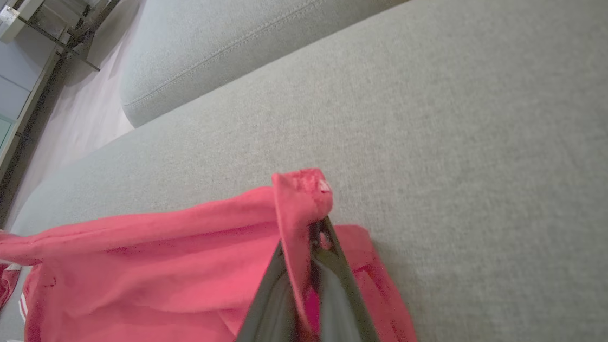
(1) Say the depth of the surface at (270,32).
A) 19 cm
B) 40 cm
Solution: B
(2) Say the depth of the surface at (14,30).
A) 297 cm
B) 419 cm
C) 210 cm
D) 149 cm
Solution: D
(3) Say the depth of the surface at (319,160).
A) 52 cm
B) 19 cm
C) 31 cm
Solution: B
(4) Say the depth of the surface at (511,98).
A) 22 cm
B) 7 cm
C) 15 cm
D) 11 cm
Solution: C
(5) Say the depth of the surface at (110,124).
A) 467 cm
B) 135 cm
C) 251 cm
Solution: B
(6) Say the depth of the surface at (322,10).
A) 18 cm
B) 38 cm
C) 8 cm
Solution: B
